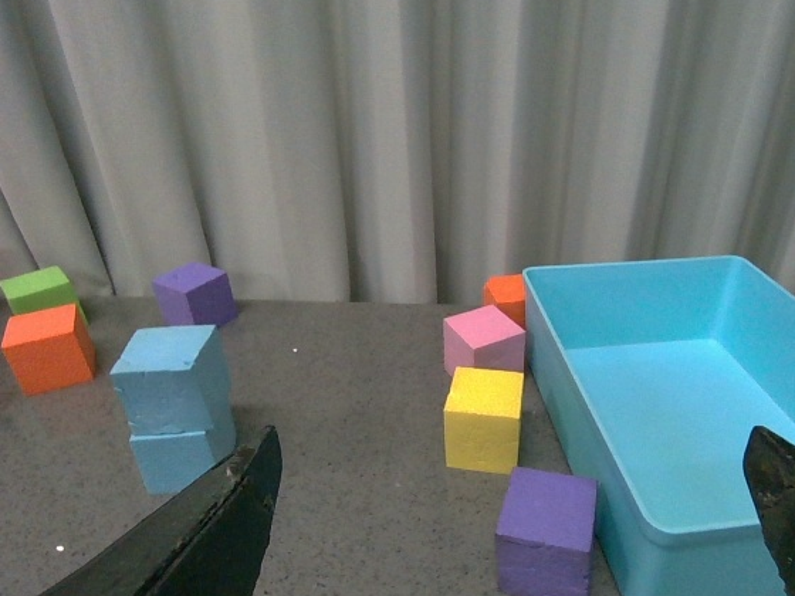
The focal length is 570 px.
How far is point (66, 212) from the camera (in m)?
0.68
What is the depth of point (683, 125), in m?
0.65
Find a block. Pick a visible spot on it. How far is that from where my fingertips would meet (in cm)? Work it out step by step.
Where the fingertips would meet: at (499, 441), depth ≈ 10.0 cm
Block: at (544, 534), depth ≈ 34.6 cm
Forward = object depth - fingertip depth = 34.6 - 10.0 = 24.6 cm
Right of the fingertips ≈ 4.7 cm
Down from the fingertips ≈ 11.2 cm
Total distance = √(forward² + right² + down²) = √(24.6² + 4.7² + 11.2²) = 27.4 cm
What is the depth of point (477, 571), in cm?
39.0
